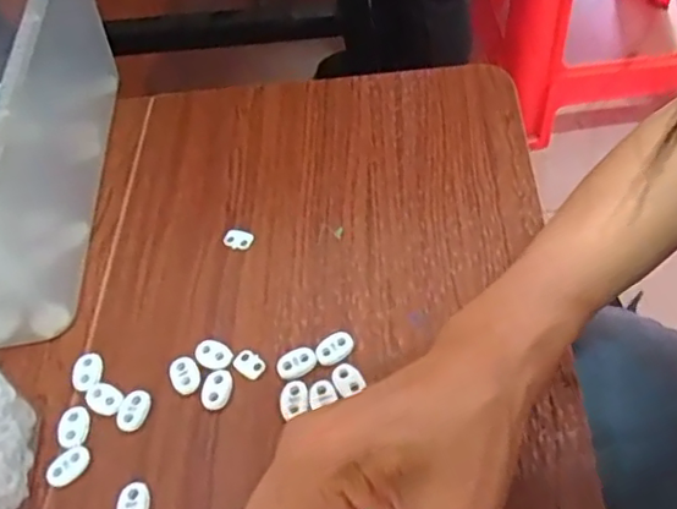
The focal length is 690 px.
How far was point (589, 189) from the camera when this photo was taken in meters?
0.346

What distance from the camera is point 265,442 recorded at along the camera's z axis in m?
0.394

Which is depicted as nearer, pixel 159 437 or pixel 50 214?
pixel 159 437

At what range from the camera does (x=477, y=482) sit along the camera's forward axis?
24.0 centimetres

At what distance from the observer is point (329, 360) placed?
1.344 ft

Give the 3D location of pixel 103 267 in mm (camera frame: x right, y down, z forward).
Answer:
(-152, 7, 476)

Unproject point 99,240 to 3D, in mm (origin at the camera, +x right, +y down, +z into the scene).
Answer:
(-161, -11, 494)

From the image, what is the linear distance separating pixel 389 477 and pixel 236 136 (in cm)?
33.7

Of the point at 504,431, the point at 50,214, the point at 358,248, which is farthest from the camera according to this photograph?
the point at 50,214

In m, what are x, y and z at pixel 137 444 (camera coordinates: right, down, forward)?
(-0.109, 0.103, 0.406)

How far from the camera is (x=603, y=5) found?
51.84 inches

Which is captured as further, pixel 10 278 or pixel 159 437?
pixel 10 278

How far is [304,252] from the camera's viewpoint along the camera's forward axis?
0.457 metres

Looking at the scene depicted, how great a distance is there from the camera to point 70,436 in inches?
16.13

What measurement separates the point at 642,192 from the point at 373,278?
0.577ft

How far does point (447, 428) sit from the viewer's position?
0.244m

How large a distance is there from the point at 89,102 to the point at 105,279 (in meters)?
0.170

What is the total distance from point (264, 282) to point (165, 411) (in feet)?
0.310

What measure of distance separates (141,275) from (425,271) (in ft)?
0.611

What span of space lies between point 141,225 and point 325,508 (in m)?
0.307

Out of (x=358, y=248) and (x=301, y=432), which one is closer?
(x=301, y=432)

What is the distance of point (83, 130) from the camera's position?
1.787 feet

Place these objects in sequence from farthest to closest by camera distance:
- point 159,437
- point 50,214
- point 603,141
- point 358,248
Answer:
point 603,141, point 50,214, point 358,248, point 159,437
